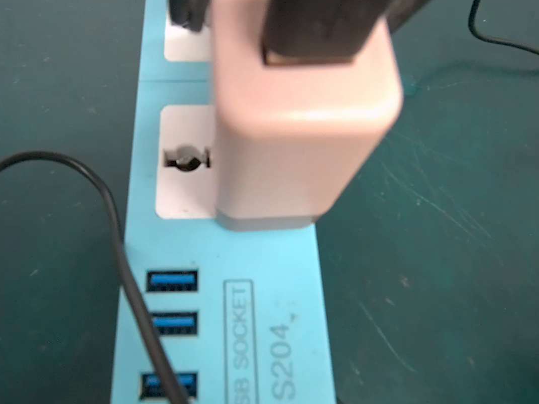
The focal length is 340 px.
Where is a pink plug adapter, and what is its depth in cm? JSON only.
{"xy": [305, 120], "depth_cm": 5.2}
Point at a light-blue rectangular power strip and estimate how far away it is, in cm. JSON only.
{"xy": [254, 354], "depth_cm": 7.3}
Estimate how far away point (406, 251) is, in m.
0.119
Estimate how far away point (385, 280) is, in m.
0.114
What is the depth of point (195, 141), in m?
0.091
